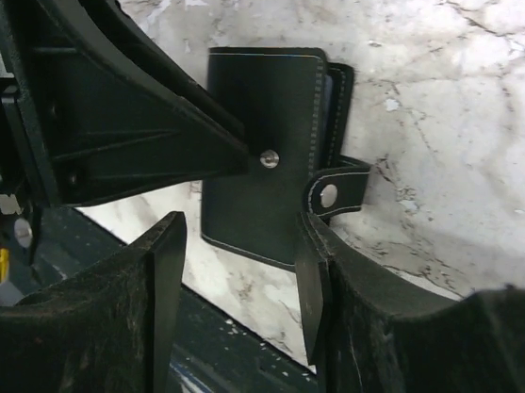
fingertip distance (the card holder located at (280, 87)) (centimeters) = 7
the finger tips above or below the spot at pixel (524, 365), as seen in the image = above
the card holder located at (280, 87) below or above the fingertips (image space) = above
